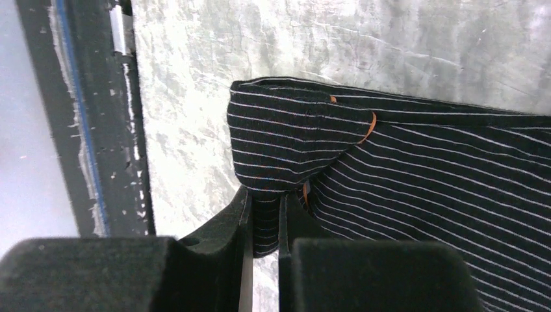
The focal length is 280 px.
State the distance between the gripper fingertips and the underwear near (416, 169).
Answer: approx 7.2 centimetres
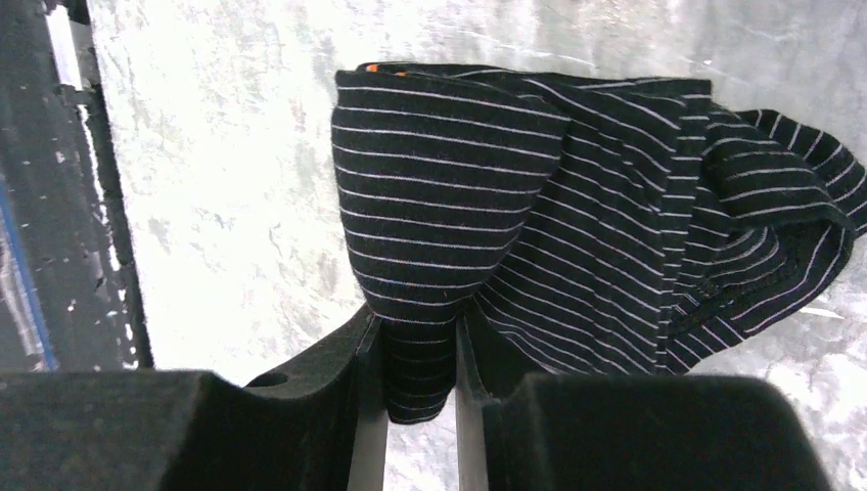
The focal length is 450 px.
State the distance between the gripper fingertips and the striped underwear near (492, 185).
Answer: approx 5.7 centimetres
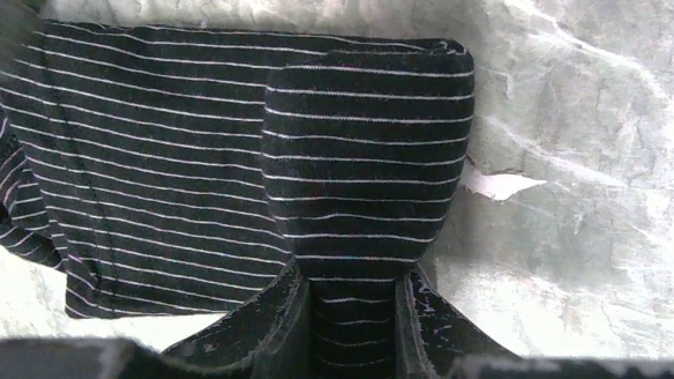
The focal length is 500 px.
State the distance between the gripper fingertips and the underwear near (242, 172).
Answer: approx 4.4 centimetres
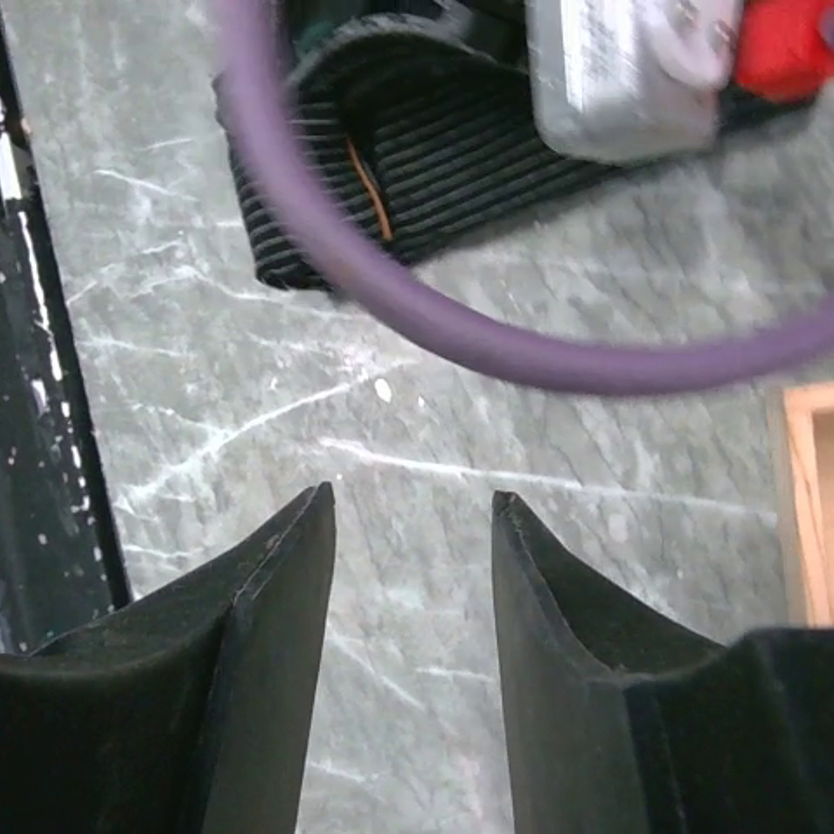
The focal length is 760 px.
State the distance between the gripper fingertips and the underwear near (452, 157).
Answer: approx 15.4 centimetres
